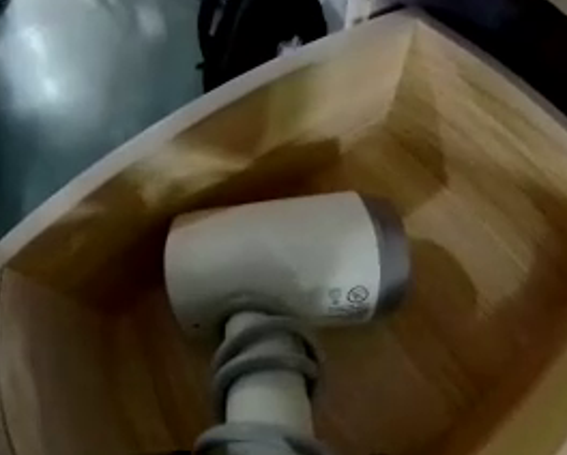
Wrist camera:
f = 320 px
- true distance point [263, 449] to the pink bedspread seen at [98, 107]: pink bedspread not found
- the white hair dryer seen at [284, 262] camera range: 150 millimeters
